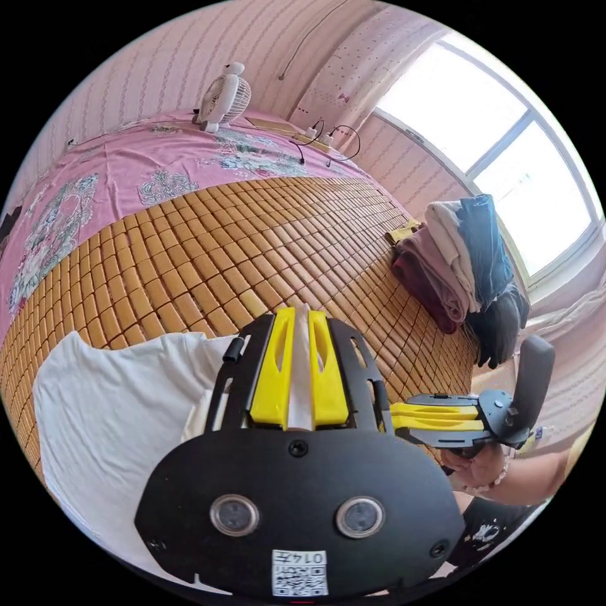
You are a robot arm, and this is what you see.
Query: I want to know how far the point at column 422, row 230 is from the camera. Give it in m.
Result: ~0.482m
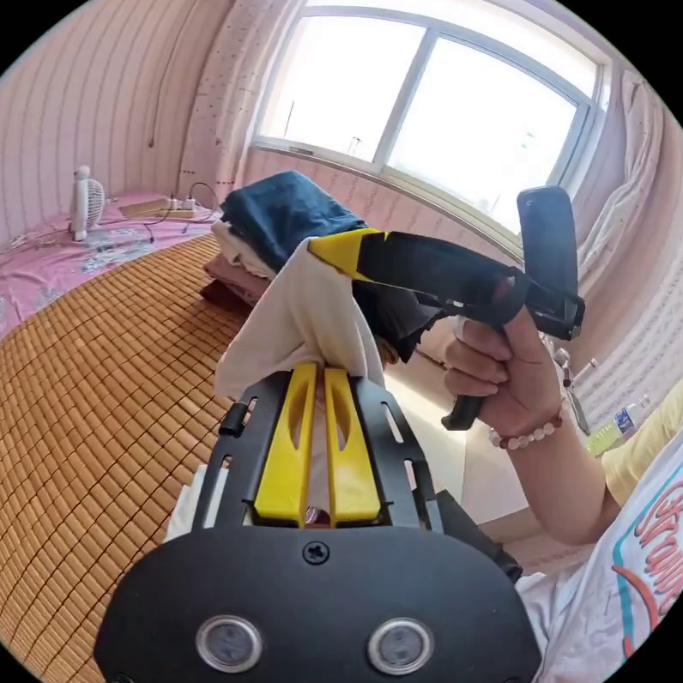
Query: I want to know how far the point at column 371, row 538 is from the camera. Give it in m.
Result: ~0.046m
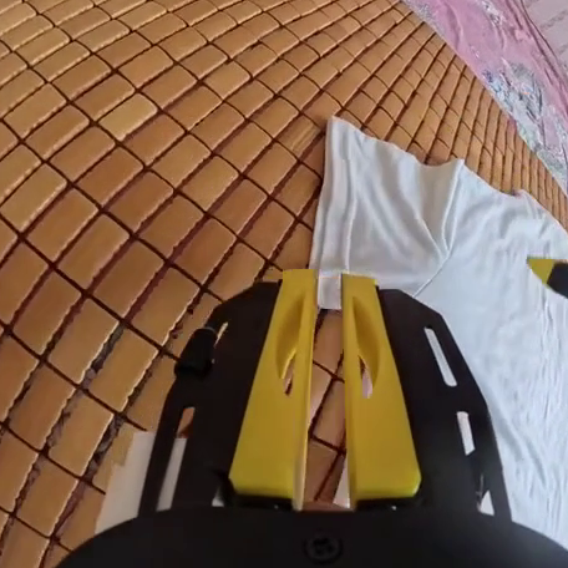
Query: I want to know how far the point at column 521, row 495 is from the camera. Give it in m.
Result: ~0.381m
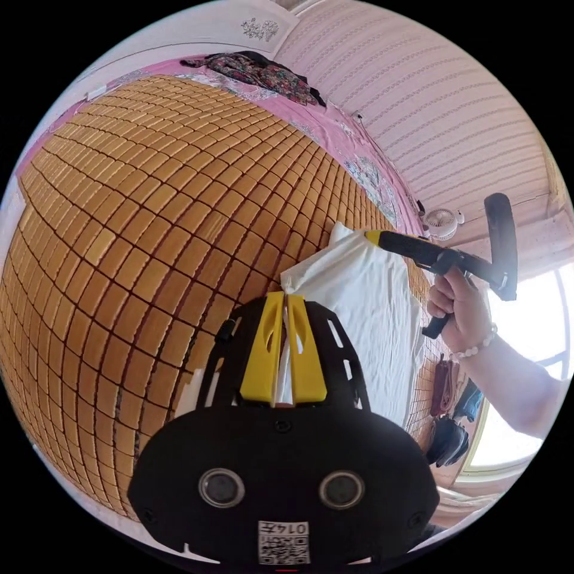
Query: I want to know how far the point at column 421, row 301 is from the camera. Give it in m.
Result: ~0.720m
